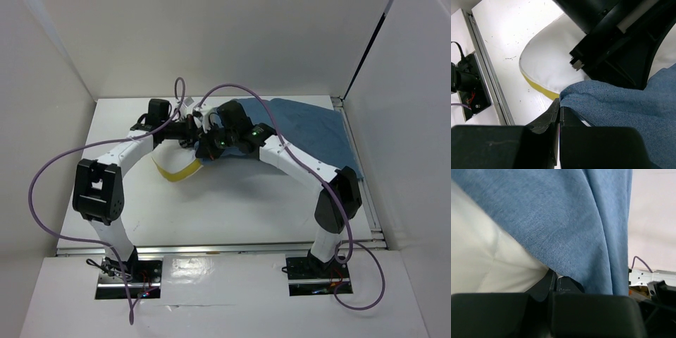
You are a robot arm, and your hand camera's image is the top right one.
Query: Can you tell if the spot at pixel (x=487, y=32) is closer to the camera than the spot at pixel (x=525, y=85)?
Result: no
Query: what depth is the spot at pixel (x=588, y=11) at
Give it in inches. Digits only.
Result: 4.3
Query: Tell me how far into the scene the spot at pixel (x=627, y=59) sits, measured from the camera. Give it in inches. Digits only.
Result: 5.2
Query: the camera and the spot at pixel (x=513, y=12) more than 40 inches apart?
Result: no
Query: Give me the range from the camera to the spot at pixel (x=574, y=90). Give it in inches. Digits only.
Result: 5.3
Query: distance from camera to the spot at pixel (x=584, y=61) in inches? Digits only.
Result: 5.0
